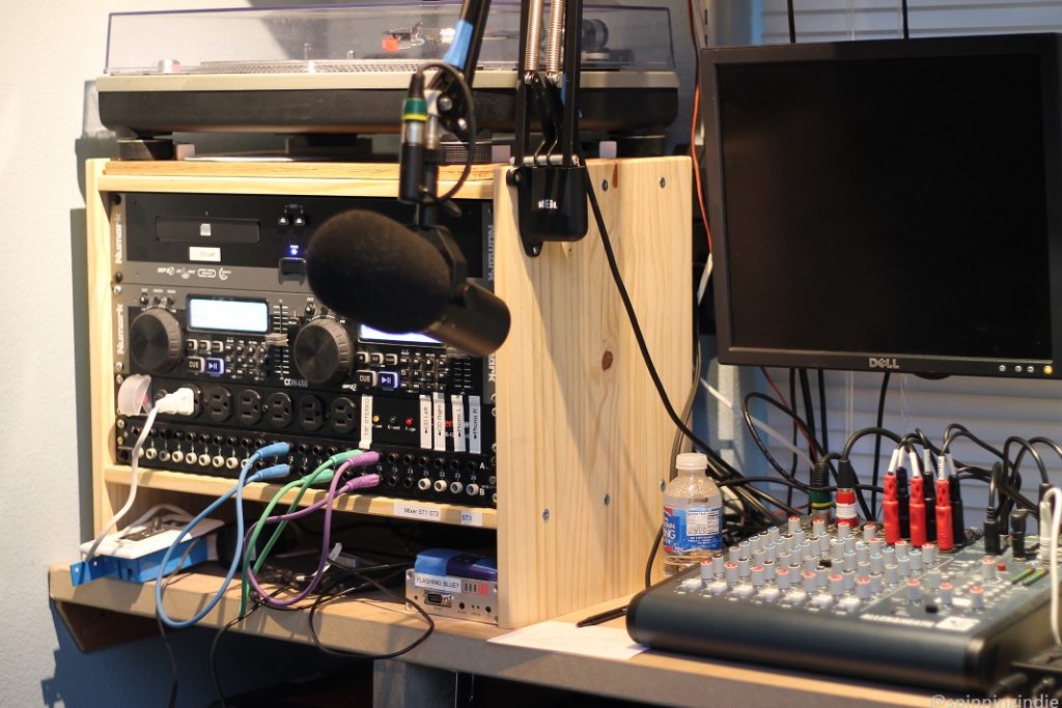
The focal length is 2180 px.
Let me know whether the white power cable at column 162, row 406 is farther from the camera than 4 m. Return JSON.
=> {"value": false}
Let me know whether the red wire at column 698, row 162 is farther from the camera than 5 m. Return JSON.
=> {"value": false}
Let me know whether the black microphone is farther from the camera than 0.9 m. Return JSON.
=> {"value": true}
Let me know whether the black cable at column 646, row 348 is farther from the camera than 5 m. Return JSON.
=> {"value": false}
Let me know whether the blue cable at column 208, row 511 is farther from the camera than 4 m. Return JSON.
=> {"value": false}
